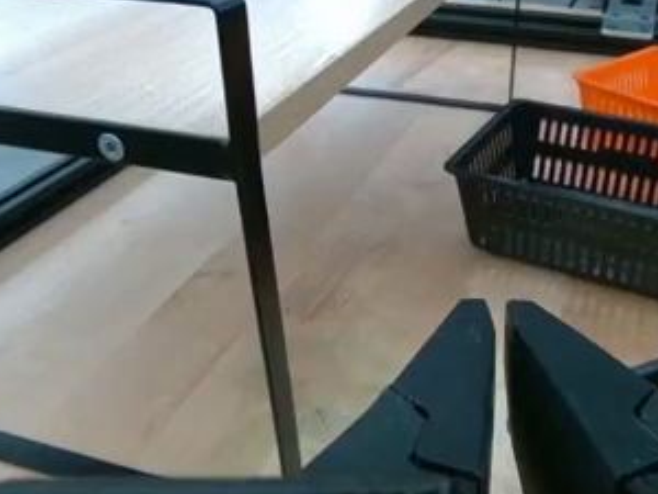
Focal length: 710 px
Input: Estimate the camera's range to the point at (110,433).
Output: 0.305 m
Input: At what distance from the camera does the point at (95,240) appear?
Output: 0.429 m
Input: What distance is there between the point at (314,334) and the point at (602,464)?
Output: 0.286 m
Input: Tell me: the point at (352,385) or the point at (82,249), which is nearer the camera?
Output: the point at (352,385)
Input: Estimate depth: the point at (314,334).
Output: 0.347 m
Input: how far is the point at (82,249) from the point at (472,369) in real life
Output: 0.373 m
